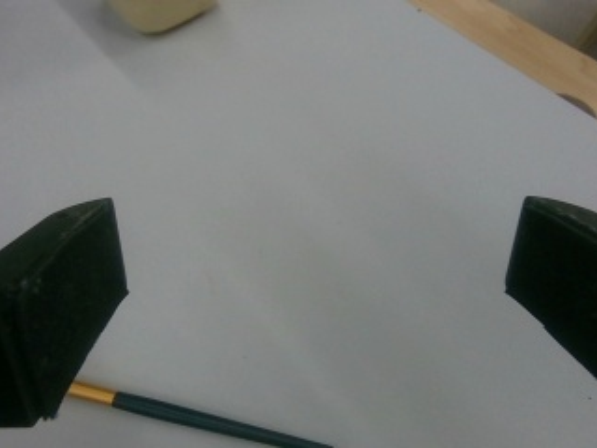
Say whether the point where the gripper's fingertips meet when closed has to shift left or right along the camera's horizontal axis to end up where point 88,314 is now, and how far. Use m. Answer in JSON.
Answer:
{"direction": "left", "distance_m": 0.046}

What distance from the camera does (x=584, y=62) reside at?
1.237 ft

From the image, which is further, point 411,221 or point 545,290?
point 411,221

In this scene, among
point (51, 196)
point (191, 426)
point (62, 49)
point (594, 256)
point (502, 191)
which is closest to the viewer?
point (594, 256)

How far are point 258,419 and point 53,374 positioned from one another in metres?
0.146

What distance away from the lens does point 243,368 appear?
0.203 meters

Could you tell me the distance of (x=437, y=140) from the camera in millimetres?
290

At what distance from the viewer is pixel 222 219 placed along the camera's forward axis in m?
0.245

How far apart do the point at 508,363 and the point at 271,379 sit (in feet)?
0.408

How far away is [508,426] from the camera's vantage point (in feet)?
0.653

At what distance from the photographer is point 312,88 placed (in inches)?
12.08

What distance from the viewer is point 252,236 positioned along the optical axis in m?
0.241

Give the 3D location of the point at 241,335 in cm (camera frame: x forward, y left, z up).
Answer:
(21.2, 3.0, -5.8)

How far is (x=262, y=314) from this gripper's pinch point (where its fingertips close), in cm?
11.6

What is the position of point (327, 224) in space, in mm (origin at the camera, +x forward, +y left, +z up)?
(249, -17, -1)

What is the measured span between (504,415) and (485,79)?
24.9 cm

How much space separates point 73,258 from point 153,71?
0.887ft

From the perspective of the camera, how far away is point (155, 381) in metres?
0.197

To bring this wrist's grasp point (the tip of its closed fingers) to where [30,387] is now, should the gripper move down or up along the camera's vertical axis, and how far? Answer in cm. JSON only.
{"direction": "down", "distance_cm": 1.9}

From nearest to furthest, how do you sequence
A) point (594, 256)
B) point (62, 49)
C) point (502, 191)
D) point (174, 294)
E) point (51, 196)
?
point (594, 256) → point (174, 294) → point (51, 196) → point (502, 191) → point (62, 49)

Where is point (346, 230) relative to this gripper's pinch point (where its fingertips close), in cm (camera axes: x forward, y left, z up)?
(13.5, -2.3, 0.2)

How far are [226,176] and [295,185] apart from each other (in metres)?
0.045

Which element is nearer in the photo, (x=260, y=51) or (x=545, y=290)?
(x=545, y=290)

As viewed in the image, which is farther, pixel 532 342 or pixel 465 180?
pixel 465 180

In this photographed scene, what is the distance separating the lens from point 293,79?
31.0 centimetres

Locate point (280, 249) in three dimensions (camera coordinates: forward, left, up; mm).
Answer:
(238, 11, -15)

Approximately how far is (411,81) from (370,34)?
61 millimetres
